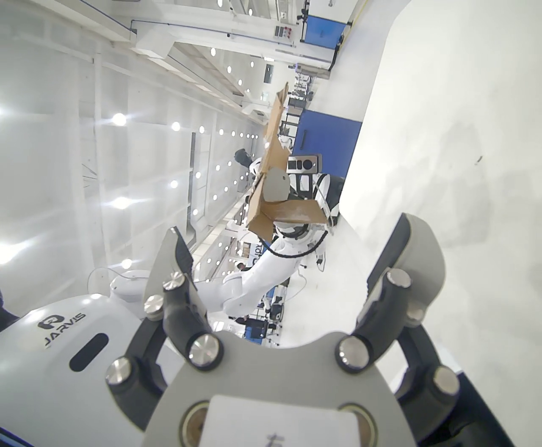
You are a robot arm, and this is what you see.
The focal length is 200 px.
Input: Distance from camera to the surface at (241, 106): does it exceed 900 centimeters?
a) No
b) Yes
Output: a) No
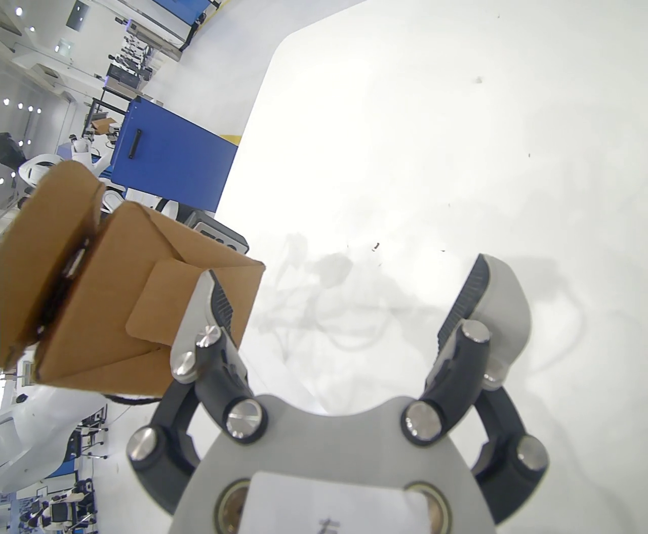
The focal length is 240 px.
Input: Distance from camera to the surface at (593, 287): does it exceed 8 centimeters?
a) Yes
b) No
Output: a) Yes
